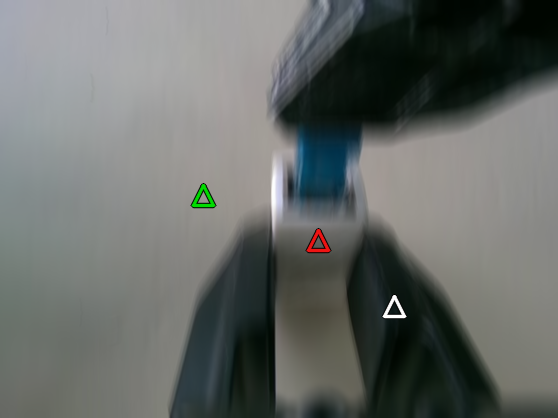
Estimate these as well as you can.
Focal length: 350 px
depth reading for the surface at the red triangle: 8 centimetres
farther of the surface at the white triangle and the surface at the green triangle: the surface at the green triangle
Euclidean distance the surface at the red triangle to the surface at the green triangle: 5 centimetres
